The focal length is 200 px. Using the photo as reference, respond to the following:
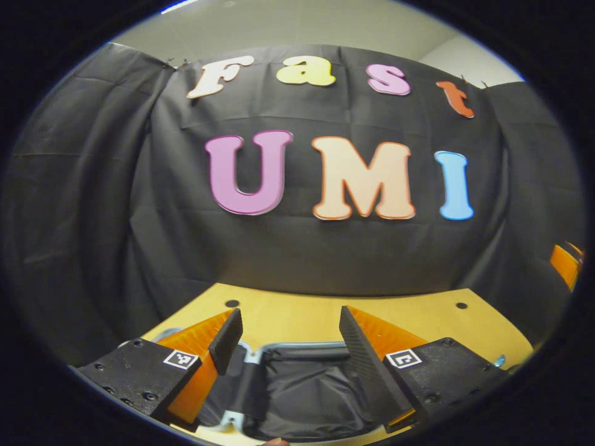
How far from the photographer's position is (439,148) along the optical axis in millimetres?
564

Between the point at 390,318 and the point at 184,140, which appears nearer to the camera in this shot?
the point at 390,318

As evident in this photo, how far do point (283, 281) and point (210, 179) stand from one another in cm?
49.8

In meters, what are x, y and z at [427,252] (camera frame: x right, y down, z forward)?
(0.489, 0.123, 0.623)

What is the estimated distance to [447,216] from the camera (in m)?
0.60

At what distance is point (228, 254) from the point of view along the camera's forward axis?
695 mm

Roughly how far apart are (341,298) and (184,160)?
83.3 cm

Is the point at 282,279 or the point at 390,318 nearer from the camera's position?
the point at 390,318

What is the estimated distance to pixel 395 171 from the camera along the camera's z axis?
1.944 feet

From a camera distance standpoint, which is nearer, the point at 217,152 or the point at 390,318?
the point at 390,318

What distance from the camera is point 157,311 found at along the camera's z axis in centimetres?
72.1

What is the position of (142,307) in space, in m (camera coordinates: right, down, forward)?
(-0.739, 0.461, 0.652)

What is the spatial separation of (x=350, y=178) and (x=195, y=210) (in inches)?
22.29

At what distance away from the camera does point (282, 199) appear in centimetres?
63.7

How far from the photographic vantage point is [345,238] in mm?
643

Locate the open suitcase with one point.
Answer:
[300, 390]

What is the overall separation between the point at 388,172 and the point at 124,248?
43.28 inches

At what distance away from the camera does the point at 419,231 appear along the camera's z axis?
0.61m
